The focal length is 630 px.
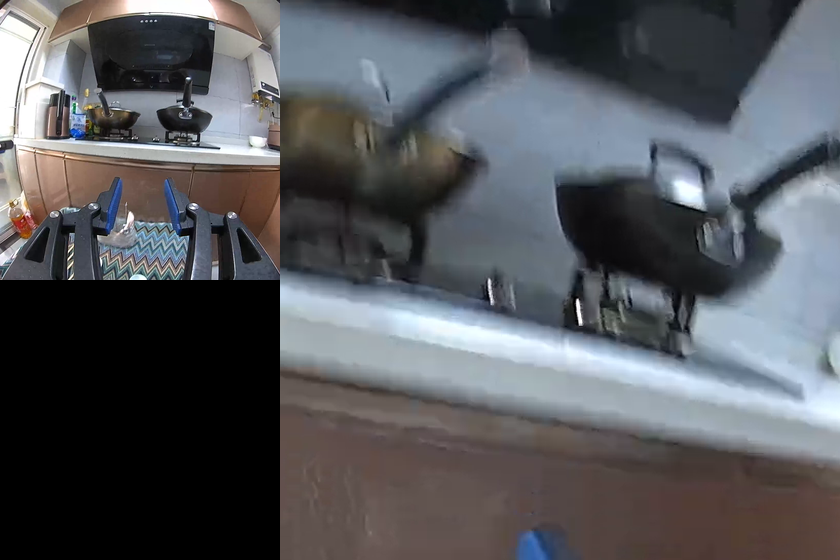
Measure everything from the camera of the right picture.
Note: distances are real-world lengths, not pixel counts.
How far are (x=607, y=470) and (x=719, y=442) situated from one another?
0.388ft

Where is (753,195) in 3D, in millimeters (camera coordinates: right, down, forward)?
(210, -92, 653)

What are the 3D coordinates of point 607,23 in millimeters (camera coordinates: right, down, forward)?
(102, -420, 990)

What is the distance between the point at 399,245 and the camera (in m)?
0.771

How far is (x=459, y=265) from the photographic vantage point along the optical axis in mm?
1061

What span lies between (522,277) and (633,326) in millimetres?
313

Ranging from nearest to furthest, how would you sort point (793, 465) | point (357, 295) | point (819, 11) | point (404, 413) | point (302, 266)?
point (404, 413) → point (357, 295) → point (302, 266) → point (793, 465) → point (819, 11)

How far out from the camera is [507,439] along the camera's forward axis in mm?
503

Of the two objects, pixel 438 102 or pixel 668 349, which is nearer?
pixel 438 102

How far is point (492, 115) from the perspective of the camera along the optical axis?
3.424 ft

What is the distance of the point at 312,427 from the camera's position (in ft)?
1.446

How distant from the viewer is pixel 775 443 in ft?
2.008

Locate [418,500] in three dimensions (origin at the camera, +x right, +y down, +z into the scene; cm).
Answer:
(-11.2, 18.0, 48.5)

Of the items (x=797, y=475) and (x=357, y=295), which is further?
(x=797, y=475)

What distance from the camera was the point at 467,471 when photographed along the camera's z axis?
0.497 m

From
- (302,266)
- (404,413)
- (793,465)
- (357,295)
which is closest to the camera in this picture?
(404,413)

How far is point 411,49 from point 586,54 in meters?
0.289

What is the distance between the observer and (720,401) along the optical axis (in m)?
0.573

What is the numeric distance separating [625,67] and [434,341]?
75.8cm

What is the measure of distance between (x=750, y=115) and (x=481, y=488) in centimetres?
101.6

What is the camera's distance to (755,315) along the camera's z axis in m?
1.323

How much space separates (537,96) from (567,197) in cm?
34.2

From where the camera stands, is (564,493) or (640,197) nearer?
(564,493)
